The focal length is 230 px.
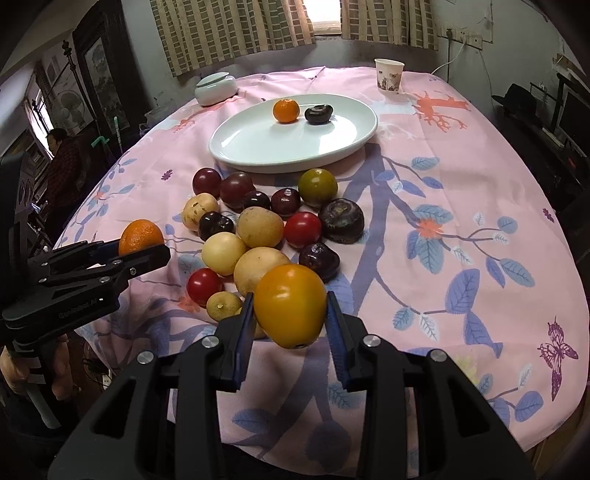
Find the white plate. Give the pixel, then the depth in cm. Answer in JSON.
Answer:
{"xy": [258, 148], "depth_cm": 32.2}

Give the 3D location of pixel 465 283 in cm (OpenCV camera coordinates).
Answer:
(14.4, 3.5, 14.5)

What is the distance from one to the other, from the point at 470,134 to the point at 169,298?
488 mm

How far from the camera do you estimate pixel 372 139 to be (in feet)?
0.973

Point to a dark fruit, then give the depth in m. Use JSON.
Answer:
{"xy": [318, 114], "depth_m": 0.322}

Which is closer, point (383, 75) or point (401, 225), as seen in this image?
point (401, 225)

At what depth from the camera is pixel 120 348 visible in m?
0.146

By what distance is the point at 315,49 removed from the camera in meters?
0.886

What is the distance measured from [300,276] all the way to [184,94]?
5.651 feet

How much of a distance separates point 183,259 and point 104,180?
0.436 metres

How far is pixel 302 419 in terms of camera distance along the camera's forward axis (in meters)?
0.098

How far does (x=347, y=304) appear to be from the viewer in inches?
6.48

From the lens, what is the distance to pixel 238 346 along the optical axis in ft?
0.246

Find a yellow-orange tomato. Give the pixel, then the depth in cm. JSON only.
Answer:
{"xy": [290, 304], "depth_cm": 9.8}

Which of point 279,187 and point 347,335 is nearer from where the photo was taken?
point 347,335

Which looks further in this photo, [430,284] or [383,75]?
[383,75]

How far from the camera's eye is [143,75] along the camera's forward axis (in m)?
1.095

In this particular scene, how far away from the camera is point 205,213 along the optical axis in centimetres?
21.3

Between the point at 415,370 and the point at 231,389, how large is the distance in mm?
63

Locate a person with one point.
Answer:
(60, 162)

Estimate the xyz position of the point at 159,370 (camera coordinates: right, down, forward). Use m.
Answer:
(-0.046, 0.045, 0.060)
